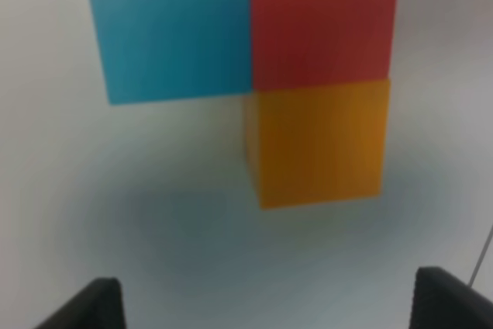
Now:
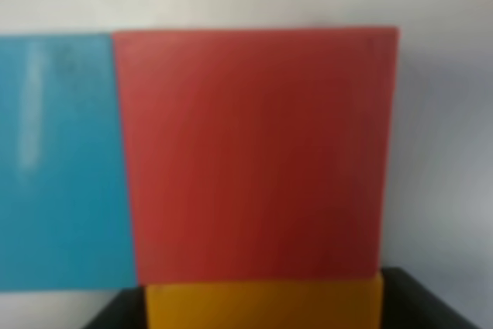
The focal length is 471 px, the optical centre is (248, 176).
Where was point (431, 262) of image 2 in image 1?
[404, 99]
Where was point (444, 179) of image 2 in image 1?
[413, 37]
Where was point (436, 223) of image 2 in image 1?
[407, 69]
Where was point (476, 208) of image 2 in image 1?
[434, 57]
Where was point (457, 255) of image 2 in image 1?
[421, 92]
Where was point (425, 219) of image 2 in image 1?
[401, 68]
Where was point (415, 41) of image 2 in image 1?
out of view
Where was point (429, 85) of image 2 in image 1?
out of view
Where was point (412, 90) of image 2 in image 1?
out of view
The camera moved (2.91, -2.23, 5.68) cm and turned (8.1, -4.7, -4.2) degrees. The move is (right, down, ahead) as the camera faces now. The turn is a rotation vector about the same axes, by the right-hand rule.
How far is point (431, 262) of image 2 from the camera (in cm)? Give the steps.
Match in image 1: (404, 99)
Lens distortion: small
With the camera's turn undone = (404, 99) rotated by (-8.1, 4.7, 4.2) degrees = (449, 178)
Disparity in y = 178 - 262 = -84 px
Pixels from centre = 178 - 176 = 2 px
Depth = (focal length * move down - pixels from centre * move ahead) / disparity = (471 * (-2.23) - 2 * 5.68) / (-84) = (-1050.33 - 11.36) / (-84) = -1061.69 / (-84) = 12.6 cm
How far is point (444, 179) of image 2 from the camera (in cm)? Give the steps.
Match in image 1: (413, 37)
Lens distortion: small
With the camera's turn undone = (413, 37) rotated by (-8.1, 4.7, 4.2) degrees = (460, 117)
Disparity in y = 117 - 179 = -62 px
Pixels from centre = 117 - 176 = -59 px
Depth = (focal length * move down - pixels from centre * move ahead) / disparity = (471 * (-2.23) - (-59) * 5.68) / (-62) = (-1050.33 - (-335.12)) / (-62) = -715.21 / (-62) = 11.5 cm
